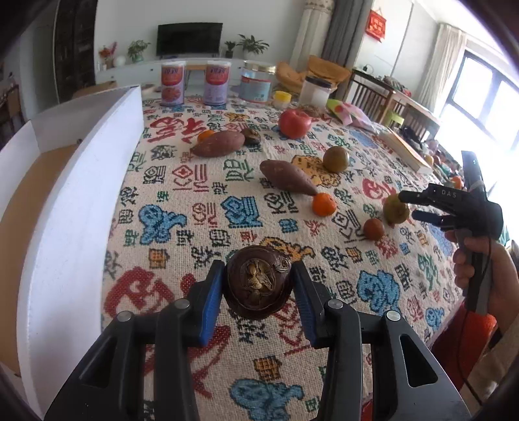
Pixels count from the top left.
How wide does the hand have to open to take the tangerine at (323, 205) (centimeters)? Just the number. 3.3
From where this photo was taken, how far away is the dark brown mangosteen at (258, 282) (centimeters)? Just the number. 9.6
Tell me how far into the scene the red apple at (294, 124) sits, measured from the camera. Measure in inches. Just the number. 14.2
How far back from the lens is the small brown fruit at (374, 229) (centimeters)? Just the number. 23.7
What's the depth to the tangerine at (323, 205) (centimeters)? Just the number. 24.8
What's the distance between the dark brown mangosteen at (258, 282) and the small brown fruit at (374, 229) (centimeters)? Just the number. 21.2
